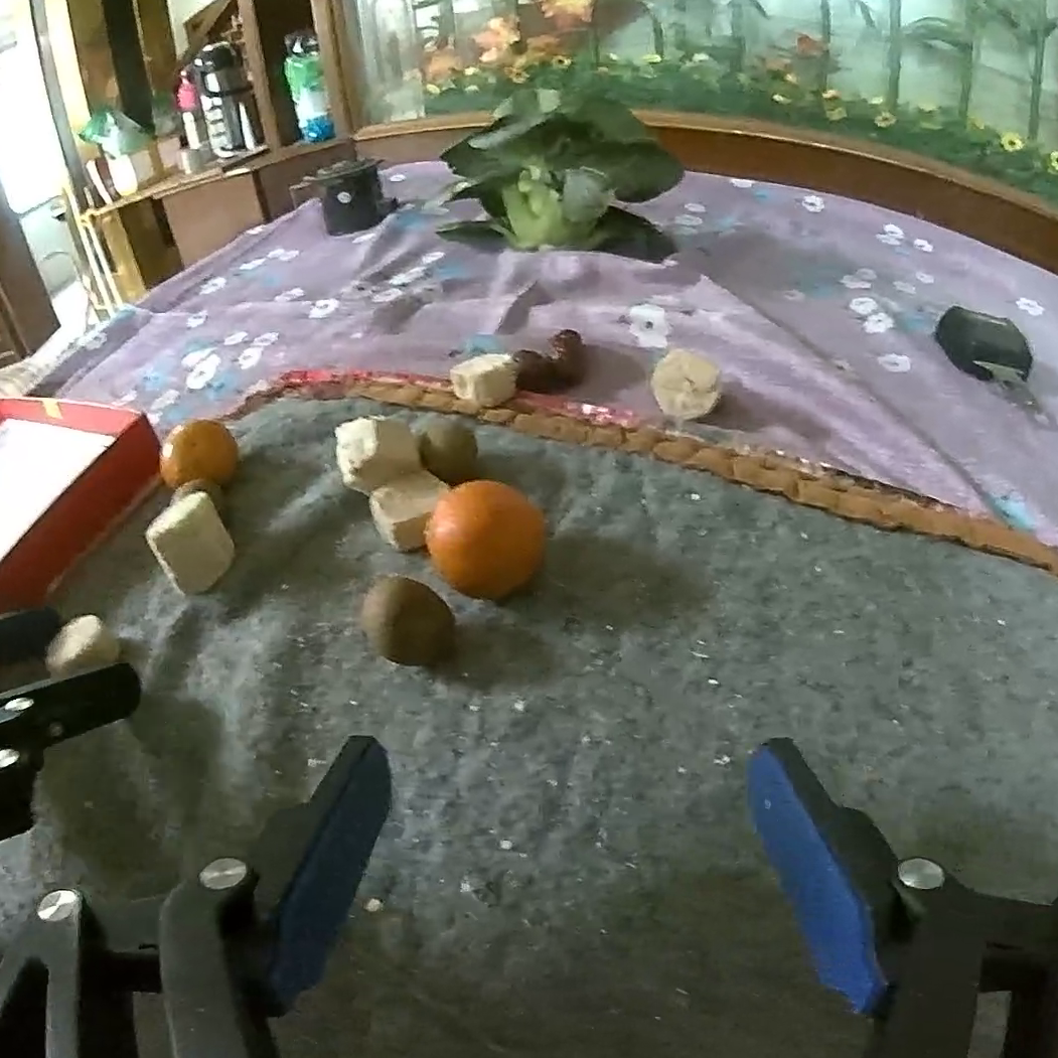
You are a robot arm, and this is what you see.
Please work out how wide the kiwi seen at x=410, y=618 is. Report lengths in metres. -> 0.027
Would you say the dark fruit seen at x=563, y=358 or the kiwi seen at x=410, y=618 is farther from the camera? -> dark fruit
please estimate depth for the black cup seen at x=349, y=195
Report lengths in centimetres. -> 43.8
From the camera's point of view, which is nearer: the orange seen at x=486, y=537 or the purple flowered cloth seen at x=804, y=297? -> orange
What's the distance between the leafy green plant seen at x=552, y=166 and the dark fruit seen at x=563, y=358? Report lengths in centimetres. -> 17.1
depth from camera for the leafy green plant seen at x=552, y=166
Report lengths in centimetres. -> 31.7
